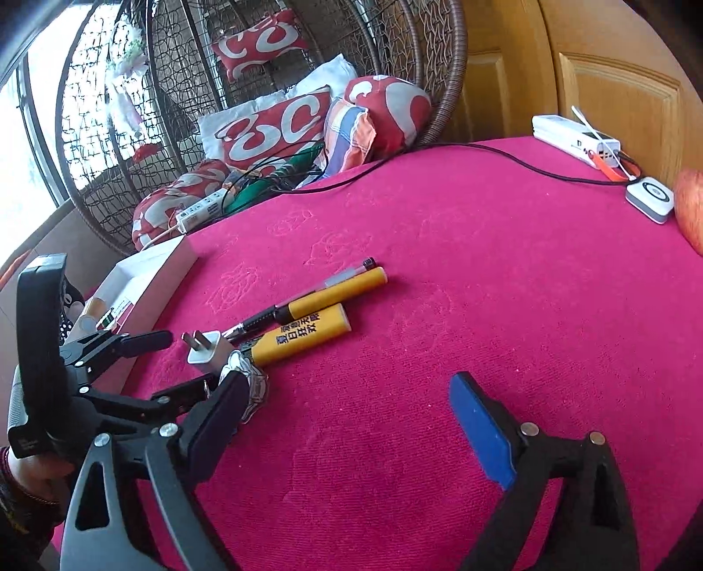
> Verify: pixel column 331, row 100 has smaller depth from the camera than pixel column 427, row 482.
no
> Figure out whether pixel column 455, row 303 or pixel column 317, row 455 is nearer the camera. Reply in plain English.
Between pixel column 455, row 303 and pixel column 317, row 455, the nearer to the camera turns out to be pixel column 317, row 455.
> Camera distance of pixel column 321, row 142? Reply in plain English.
Seen from the camera, pixel column 321, row 142 lies at a depth of 64.3 centimeters.
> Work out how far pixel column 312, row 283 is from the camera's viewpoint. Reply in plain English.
The distance from the camera to pixel column 312, row 283 is 21.9 centimeters.
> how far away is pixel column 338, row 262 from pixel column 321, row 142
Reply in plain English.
A string stretched from pixel column 321, row 142 to pixel column 338, row 262 would measure 57.5 centimeters.
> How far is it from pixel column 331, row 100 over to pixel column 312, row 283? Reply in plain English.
In the real scene, pixel column 331, row 100 and pixel column 312, row 283 are separated by 70.4 centimeters, point to point.
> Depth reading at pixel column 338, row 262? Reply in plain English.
The camera is separated from pixel column 338, row 262 by 22.5 centimeters.
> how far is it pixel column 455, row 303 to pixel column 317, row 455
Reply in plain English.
The distance of pixel column 455, row 303 from pixel column 317, row 455 is about 11.9 centimeters.
